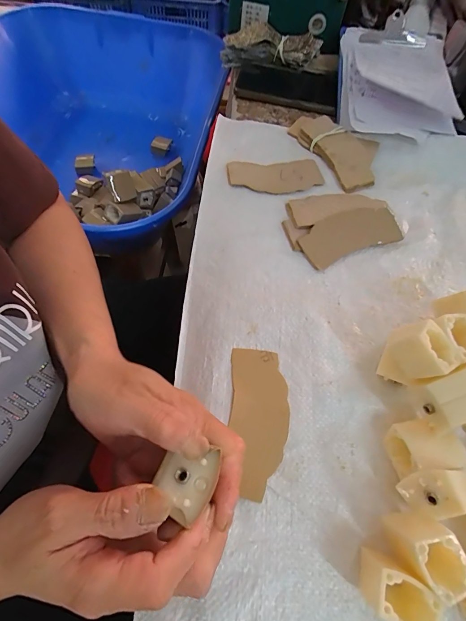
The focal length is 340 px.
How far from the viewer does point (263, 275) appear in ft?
1.081

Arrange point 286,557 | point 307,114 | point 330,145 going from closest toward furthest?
point 286,557 → point 330,145 → point 307,114

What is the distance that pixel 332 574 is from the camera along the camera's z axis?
8.73 inches

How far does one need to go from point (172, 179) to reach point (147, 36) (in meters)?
0.358

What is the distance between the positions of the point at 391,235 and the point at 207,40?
0.638 m

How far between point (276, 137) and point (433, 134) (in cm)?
20.1

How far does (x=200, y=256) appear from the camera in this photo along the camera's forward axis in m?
0.342

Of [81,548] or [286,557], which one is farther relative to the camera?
[286,557]

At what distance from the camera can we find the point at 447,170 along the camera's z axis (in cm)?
41.9

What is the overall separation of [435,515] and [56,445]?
28.5 cm

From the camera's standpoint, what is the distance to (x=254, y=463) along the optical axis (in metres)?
0.248

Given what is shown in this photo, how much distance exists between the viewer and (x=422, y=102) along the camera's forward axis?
1.349 feet

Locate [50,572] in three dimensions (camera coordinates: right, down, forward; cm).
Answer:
(-8.2, 11.8, 15.1)

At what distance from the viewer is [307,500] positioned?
23.9cm

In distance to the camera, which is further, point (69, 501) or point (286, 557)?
point (286, 557)

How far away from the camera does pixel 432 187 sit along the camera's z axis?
0.410 metres

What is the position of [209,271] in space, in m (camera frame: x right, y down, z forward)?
(-0.023, -0.038, 0.332)

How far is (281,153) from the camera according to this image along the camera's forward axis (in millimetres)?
414

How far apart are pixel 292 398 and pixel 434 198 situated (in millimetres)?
312

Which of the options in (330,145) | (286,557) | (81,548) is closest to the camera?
(81,548)

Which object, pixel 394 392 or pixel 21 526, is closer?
pixel 21 526

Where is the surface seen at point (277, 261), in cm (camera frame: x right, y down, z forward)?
(4.5, -4.9, 33.9)

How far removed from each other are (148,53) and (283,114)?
51.1cm
